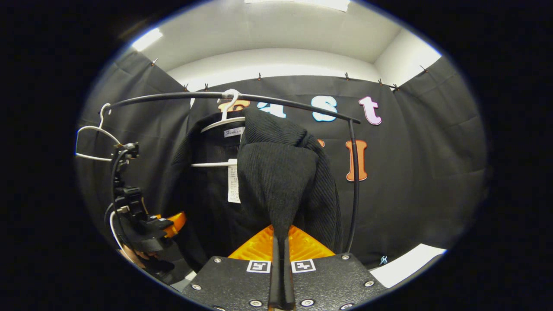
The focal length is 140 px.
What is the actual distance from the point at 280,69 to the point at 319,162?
1363mm

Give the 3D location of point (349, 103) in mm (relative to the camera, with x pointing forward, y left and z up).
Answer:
(888, -558, 490)

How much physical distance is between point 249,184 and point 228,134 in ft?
0.619

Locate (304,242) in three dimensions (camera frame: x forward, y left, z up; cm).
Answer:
(9.6, -2.3, -8.0)

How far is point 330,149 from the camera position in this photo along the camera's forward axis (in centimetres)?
87.2

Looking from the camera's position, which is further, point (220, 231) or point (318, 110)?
point (318, 110)

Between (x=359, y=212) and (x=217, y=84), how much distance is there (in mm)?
1871

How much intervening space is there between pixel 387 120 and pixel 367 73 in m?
0.912

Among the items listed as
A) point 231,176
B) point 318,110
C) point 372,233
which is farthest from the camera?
point 372,233

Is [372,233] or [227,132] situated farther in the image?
[372,233]

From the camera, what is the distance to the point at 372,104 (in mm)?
843

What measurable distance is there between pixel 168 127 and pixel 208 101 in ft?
1.592

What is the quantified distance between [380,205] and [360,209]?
7.39 inches

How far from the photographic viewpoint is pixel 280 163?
0.532 ft

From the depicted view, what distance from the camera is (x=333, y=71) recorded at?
1.045m

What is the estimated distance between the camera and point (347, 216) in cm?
81.7

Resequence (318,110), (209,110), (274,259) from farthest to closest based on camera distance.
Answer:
(209,110), (318,110), (274,259)

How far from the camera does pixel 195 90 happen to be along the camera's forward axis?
1204mm

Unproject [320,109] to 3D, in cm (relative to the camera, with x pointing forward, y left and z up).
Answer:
(39.7, -13.7, 17.8)

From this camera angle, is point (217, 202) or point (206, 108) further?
point (206, 108)

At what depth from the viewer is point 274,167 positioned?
159mm

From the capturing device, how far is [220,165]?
0.285m

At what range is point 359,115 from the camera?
2.821 feet
